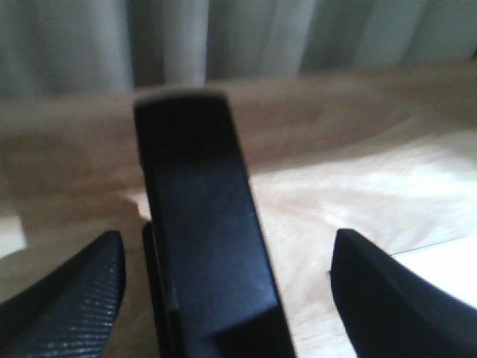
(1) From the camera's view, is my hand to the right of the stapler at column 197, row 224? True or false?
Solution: true
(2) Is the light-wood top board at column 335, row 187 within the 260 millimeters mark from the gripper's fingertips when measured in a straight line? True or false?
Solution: true
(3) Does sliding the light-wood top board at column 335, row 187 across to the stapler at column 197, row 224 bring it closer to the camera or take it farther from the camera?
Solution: closer
